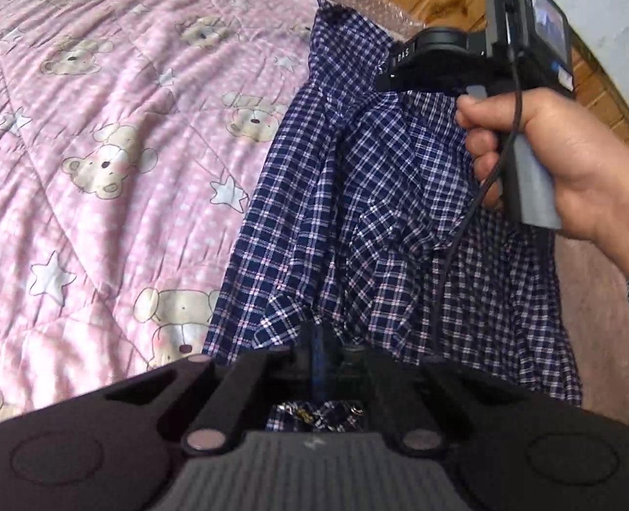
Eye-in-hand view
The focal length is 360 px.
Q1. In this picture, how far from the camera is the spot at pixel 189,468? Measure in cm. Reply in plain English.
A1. The camera sees the spot at pixel 189,468 at a depth of 5.1 centimetres.

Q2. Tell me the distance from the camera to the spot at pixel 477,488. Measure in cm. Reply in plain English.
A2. The estimated depth of the spot at pixel 477,488 from the camera is 4.5 centimetres.

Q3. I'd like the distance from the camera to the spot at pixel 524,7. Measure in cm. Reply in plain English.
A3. From where the picture was taken, the spot at pixel 524,7 is about 14.6 centimetres away.

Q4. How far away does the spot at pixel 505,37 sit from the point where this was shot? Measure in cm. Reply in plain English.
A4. The range from the camera to the spot at pixel 505,37 is 16.1 centimetres.

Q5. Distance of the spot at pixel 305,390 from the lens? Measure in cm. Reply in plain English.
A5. The spot at pixel 305,390 appears at a camera distance of 9.7 centimetres.

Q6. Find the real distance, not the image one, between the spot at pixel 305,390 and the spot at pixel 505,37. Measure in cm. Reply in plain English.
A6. From the spot at pixel 305,390 to the spot at pixel 505,37 it is 21.0 centimetres.

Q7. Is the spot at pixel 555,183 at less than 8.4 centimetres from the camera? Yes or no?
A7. no

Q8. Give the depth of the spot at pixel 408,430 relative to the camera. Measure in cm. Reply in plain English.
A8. In this image, the depth of the spot at pixel 408,430 is roughly 6.2 centimetres.

